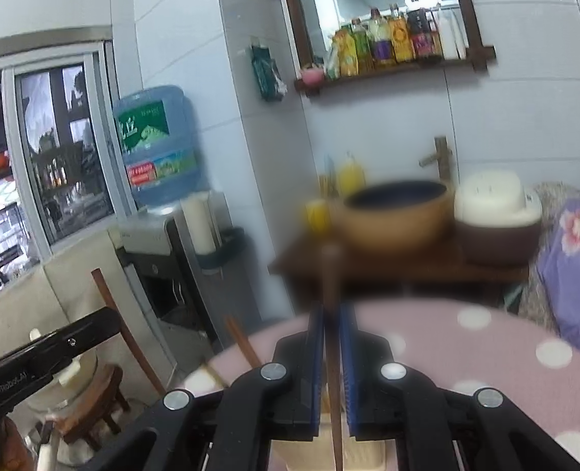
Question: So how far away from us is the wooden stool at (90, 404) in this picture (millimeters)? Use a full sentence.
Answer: The distance between the camera and the wooden stool at (90, 404) comes out to 501 millimetres.

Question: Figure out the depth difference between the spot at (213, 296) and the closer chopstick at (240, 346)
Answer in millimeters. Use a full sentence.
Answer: The spot at (213, 296) sits deeper in the scene than the chopstick at (240, 346), by 700 millimetres.

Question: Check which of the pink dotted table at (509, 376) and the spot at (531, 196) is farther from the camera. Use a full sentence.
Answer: In terms of distance to the camera, between the pink dotted table at (509, 376) and the spot at (531, 196) the larger belongs to the spot at (531, 196).

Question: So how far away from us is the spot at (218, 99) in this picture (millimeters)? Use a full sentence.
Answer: Relative to the camera, the spot at (218, 99) sits at a depth of 948 millimetres.

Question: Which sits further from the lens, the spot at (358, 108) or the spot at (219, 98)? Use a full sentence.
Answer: Of the spot at (219, 98) and the spot at (358, 108), the one farther from the camera is the spot at (358, 108).

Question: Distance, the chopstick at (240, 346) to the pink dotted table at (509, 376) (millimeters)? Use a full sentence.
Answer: The actual distance between the chopstick at (240, 346) and the pink dotted table at (509, 376) is close to 404 millimetres.

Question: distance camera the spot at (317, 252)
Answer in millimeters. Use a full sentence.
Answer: The spot at (317, 252) lies at roughly 1039 millimetres from the camera.

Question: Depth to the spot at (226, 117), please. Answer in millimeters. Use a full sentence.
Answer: The estimated depth of the spot at (226, 117) from the camera is 959 millimetres.

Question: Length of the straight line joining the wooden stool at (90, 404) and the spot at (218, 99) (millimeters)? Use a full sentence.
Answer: distance from the wooden stool at (90, 404) to the spot at (218, 99) is roughly 937 millimetres

